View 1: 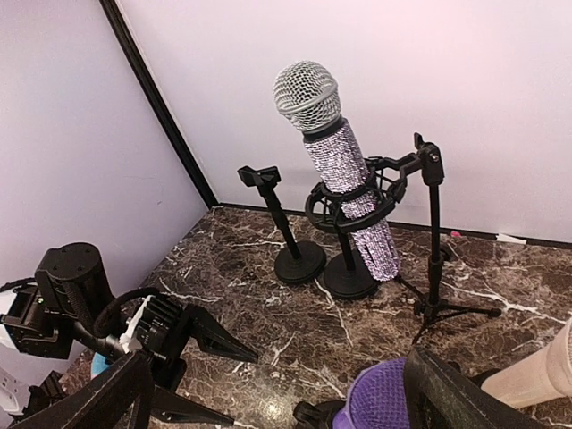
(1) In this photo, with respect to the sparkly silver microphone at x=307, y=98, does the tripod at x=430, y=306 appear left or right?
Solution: right
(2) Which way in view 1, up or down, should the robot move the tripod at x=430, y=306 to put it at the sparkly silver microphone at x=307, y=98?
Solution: up
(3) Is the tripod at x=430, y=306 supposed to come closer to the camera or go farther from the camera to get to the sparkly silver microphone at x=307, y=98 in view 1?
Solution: closer
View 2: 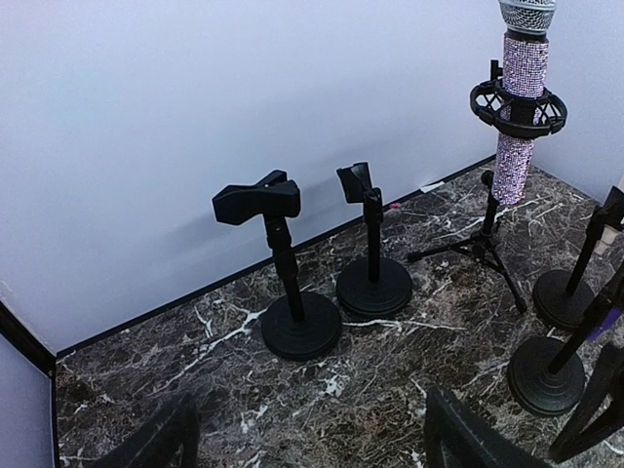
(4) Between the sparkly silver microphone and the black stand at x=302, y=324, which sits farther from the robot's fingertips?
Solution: black stand
